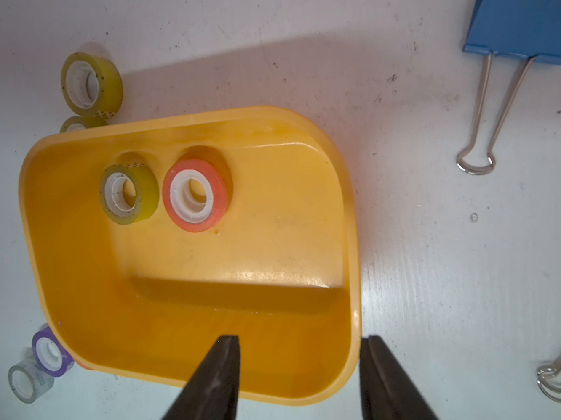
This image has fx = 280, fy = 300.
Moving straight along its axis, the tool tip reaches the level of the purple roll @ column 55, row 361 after 14.5 cm.
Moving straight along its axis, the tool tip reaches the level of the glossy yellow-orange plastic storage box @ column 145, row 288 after 14.1 cm.
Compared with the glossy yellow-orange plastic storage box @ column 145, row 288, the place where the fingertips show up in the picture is lower.
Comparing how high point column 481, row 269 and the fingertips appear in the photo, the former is higher.
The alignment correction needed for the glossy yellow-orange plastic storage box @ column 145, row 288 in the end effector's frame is 15.7 cm left and 11.1 cm down.
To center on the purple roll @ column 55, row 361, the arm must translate left.
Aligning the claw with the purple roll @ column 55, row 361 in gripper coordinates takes 29.2 cm left and 22.1 cm down.
